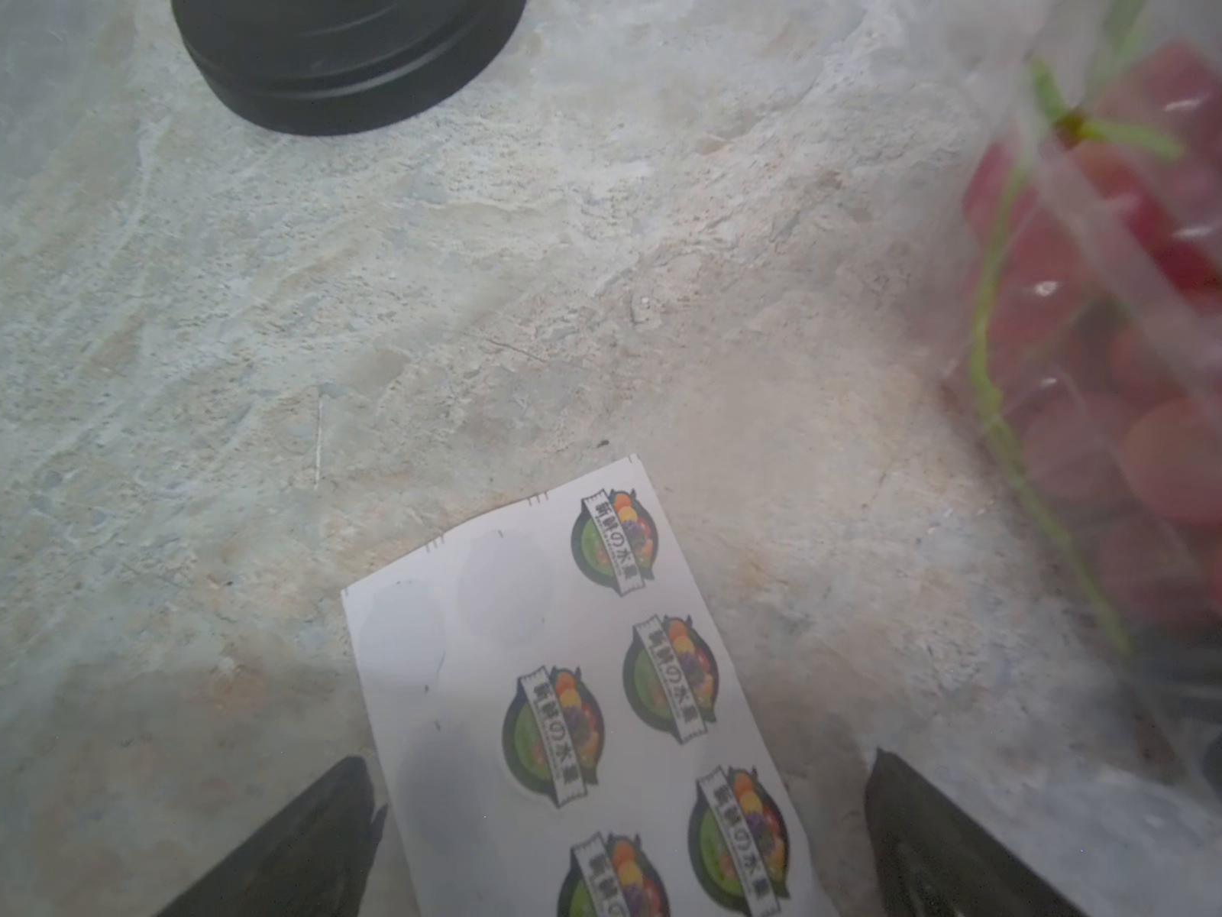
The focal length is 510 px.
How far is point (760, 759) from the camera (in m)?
0.098
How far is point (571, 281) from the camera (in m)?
0.135
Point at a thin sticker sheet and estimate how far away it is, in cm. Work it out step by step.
Pixel: (543, 636)
Edge pixels: (395, 819), (739, 683)
Span in the image = √((739 − 395)² + (819 − 683)²) = 370 px
Actual span ≈ 7.2 cm
Depth = focal length × actual span / span in the image = 510 × 7.2 / 370 = 9.9 cm
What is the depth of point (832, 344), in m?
0.123
